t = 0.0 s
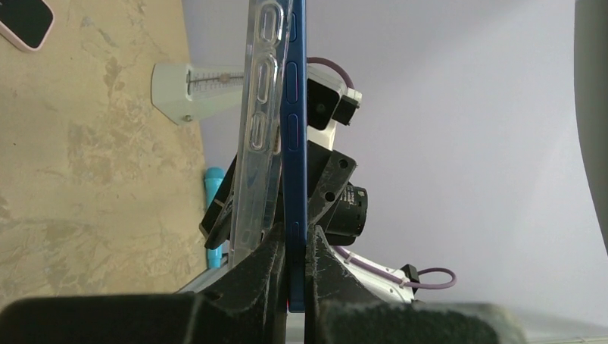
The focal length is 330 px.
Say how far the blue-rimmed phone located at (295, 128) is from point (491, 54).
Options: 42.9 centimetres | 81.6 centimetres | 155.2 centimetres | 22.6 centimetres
81.6 centimetres
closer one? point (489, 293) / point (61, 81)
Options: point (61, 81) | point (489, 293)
point (61, 81)
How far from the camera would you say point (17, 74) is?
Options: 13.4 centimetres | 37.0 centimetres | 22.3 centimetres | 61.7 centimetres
37.0 centimetres
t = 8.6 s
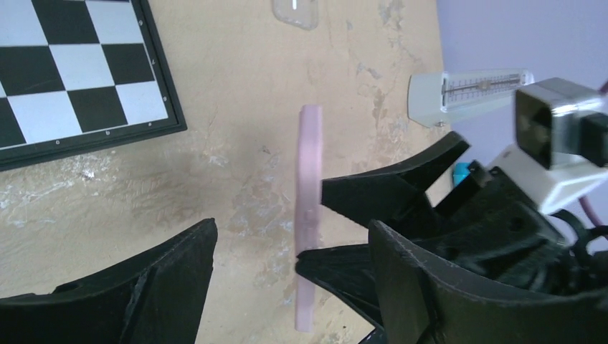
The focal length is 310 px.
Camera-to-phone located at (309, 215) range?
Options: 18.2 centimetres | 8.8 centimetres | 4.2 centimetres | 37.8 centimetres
18.2 centimetres
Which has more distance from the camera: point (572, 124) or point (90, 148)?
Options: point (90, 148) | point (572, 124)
point (90, 148)
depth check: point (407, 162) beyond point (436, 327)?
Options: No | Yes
Yes
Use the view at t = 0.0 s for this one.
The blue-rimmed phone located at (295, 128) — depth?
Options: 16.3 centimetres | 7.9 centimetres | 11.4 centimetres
11.4 centimetres
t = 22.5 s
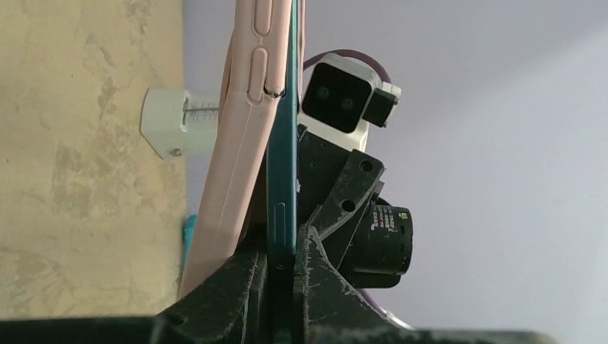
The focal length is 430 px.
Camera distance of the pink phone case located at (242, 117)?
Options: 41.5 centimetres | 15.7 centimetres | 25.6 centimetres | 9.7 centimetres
9.7 centimetres
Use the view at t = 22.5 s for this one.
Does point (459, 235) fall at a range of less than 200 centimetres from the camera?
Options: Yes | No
Yes
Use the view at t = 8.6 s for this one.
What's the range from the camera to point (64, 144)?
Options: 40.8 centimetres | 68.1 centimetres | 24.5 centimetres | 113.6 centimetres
24.5 centimetres
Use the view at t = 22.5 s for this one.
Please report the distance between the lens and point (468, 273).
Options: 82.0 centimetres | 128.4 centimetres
82.0 centimetres
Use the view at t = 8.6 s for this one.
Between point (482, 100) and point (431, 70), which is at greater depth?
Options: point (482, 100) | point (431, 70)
point (431, 70)
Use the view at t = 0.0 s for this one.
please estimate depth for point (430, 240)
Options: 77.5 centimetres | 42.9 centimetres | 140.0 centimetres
77.5 centimetres
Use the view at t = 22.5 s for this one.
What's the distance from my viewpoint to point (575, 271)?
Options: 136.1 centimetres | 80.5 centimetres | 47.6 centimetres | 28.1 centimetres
80.5 centimetres
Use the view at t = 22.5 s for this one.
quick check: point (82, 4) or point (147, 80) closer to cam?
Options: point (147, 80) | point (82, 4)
point (82, 4)
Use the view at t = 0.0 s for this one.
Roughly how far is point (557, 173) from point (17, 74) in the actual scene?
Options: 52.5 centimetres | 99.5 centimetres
99.5 centimetres
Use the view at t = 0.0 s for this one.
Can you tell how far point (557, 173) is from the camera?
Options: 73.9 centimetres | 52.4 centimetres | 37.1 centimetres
73.9 centimetres
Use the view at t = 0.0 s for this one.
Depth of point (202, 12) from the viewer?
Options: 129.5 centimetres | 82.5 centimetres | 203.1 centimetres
82.5 centimetres
